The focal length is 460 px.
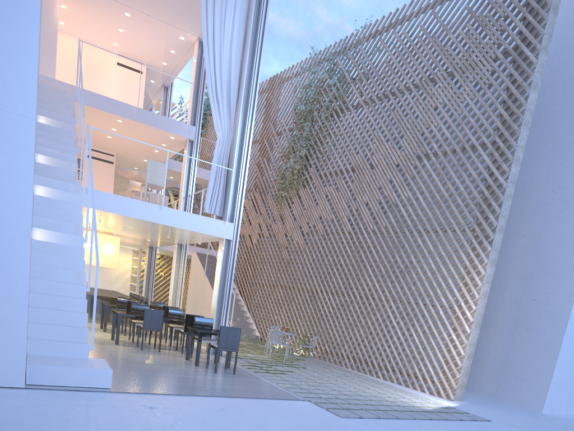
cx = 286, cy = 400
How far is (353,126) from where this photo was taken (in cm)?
580

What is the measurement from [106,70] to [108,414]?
21.5ft

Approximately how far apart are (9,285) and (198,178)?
22.0 feet

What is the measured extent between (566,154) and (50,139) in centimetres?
525

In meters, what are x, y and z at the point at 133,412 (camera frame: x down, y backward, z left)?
(0.06, -2.51, 0.83)

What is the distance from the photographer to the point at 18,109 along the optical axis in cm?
226

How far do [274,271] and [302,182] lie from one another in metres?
1.34

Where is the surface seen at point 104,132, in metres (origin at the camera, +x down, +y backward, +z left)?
(-3.74, -6.43, 2.54)

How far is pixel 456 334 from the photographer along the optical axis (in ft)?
15.3

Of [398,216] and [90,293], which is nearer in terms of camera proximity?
[398,216]

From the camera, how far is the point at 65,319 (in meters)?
3.19

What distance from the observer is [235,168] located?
4718mm

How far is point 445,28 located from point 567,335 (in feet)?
11.0

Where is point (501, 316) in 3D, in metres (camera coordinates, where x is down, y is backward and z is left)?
(-0.97, -5.31, -2.47)

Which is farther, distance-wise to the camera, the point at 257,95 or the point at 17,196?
the point at 257,95

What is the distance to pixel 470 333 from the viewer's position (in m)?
4.56

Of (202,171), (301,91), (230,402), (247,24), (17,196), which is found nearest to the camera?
(17,196)

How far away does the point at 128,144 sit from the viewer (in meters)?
6.82

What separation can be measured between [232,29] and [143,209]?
195cm

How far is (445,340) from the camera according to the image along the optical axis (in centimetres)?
476

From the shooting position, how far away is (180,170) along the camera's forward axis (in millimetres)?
7999

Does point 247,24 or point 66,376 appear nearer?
point 66,376

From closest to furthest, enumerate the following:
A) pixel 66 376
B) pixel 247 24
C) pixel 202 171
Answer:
pixel 66 376
pixel 247 24
pixel 202 171
